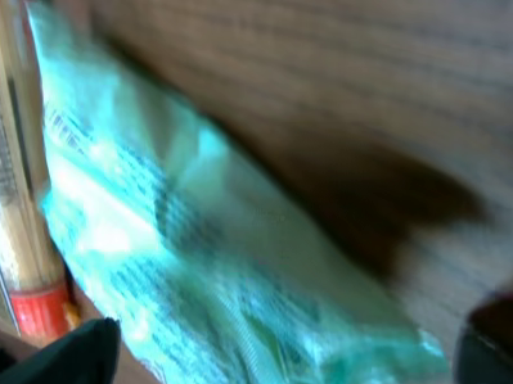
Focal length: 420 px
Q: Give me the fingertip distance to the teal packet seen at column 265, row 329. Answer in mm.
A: About 7 mm.
